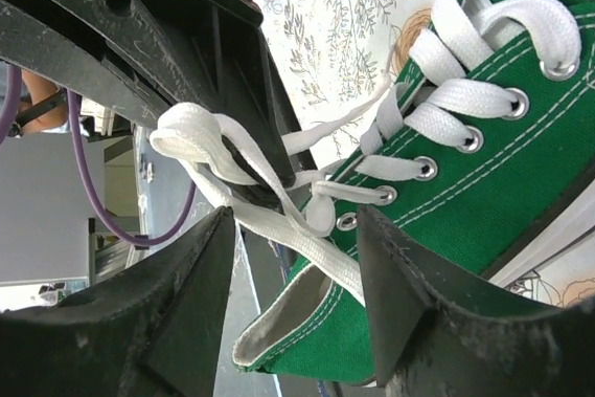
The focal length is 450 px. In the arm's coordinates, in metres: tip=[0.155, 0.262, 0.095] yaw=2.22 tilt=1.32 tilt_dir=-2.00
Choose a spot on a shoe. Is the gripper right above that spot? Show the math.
Shoe: at (562, 89)
Where the gripper would land: (329, 212)
Error right in the picture ~ 0.059 m
Error up in the picture ~ 0.033 m
Picture right, in the arm's axes = (cos(yaw), sin(yaw)) = (cos(2.22), sin(2.22)) = (-0.605, 0.797)
Picture up, in the arm's axes = (-sin(yaw), cos(yaw)) = (-0.797, -0.605)
Move = error right * picture right + error up * picture up = 0.059 * (-0.605, 0.797) + 0.033 * (-0.797, -0.605) = (-0.062, 0.027) m
Goal = tip + move = (0.155, 0.262) + (-0.062, 0.027) = (0.093, 0.289) m
Length of the move = sqrt((-0.062)**2 + 0.027**2) = 0.068 m
Lined up (within 0.02 m)? 0.068 >= 0.02, so no
